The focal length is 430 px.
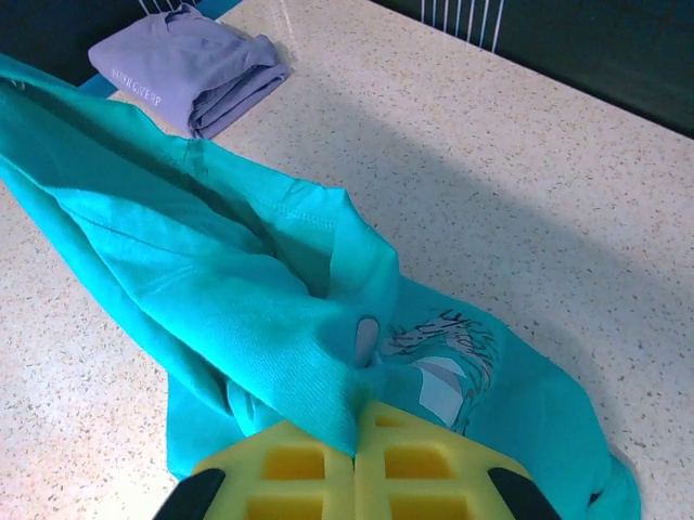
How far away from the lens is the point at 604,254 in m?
0.368

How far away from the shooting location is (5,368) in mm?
408

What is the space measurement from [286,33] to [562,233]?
44.9 centimetres

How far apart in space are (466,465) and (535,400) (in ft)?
0.839

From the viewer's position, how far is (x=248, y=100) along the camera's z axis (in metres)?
0.518

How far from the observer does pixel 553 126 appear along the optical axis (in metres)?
0.439

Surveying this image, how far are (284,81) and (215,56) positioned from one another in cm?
8.7

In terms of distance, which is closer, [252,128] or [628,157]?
[628,157]

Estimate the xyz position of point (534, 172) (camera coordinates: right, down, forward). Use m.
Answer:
(0.183, -0.091, 0.417)

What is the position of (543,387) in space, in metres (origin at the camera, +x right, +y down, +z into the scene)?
(0.136, 0.086, 0.293)

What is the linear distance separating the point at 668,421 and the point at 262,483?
35.5 cm

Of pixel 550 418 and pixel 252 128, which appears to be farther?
pixel 252 128

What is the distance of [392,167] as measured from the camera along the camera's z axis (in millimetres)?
448

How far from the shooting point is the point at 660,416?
1.004 feet

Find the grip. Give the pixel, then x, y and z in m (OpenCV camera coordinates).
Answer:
(374, 457), at (0.004, 0.030, 0.066)

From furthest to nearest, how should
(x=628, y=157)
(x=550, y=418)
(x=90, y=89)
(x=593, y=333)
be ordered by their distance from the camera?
(x=90, y=89) > (x=628, y=157) > (x=593, y=333) > (x=550, y=418)

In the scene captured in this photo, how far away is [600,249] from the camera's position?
371 millimetres

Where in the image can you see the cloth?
(217, 282)

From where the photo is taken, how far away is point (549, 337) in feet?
1.128
